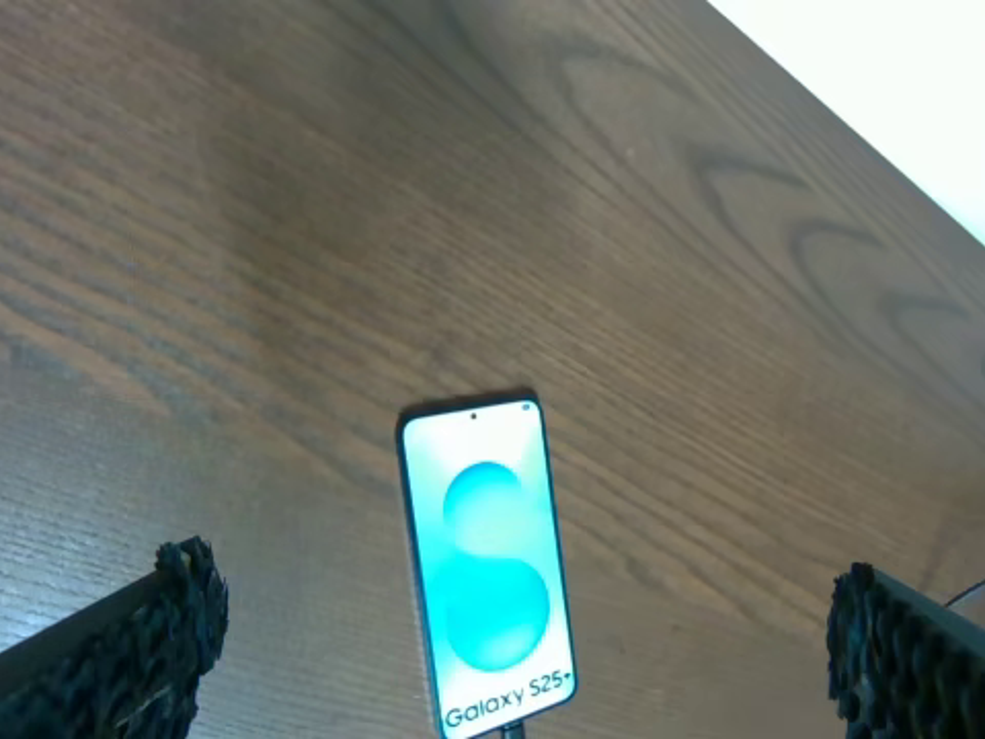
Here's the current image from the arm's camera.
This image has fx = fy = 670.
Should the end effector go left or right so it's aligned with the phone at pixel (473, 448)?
Hmm, left.
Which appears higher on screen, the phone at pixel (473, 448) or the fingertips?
The phone at pixel (473, 448) is higher in the photo.
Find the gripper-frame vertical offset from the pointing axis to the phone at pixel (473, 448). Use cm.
Move 10.4 centimeters down.
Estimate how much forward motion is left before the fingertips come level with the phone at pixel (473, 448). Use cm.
Roughly 20.2 centimeters ahead of the tips.
